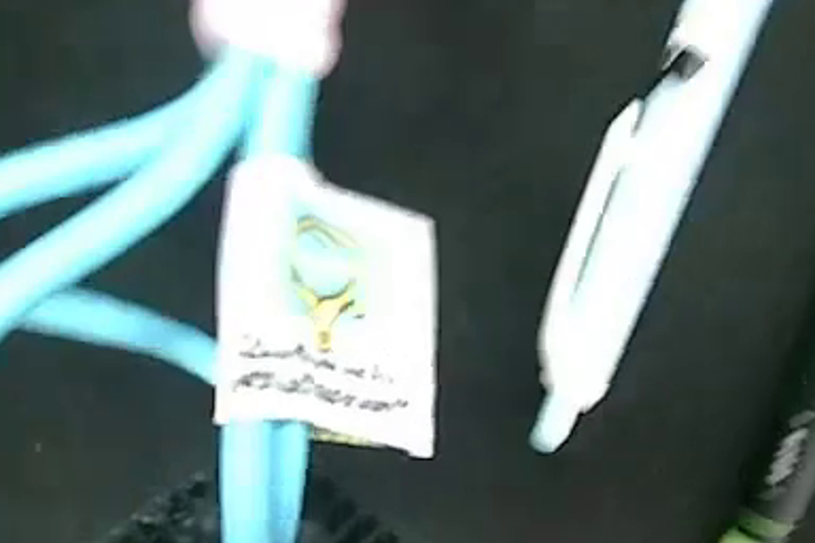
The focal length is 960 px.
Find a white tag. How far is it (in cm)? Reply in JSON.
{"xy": [323, 266], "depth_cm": 11.8}
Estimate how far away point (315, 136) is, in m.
0.16
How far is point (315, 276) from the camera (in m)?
0.12
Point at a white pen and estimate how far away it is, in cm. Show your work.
Pixel: (659, 141)
Edges: (607, 132), (699, 171)
Size in pixels = √((699 − 607)² + (171 − 132)²) = 100 px
Actual size ≈ 1.6 cm
Distance = focal length × actual size / size in pixels = 960 × 1.6 / 100 = 15.4 cm
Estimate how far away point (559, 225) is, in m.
0.17
